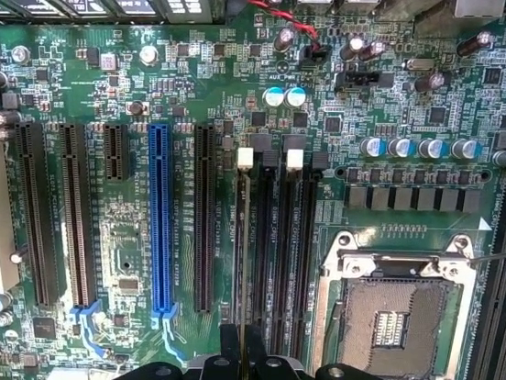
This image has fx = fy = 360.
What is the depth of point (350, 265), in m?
0.172
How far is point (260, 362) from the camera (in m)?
0.110
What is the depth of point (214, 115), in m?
0.164
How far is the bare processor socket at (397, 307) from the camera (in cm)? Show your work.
Physical span ~ 7.8 cm
Opposite edges: (317, 297), (468, 316)
Span in the image = sqrt((468 - 317)**2 + (316 - 297)**2) = 152 px
Distance = focal length * physical span / span in the image = 360 * 7.8 / 152 = 18.5 cm
